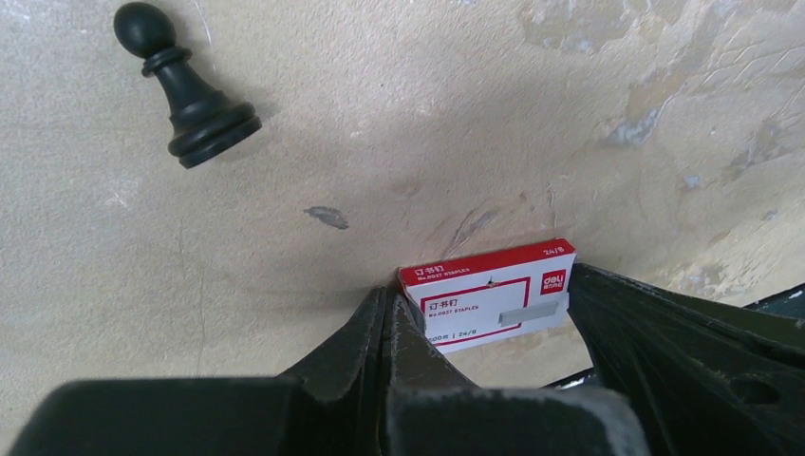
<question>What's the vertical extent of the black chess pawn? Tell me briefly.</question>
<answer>The black chess pawn rises 1.9 cm from the table.</answer>
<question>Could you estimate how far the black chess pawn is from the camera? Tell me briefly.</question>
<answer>The camera sees the black chess pawn at a depth of 8.6 cm.</answer>
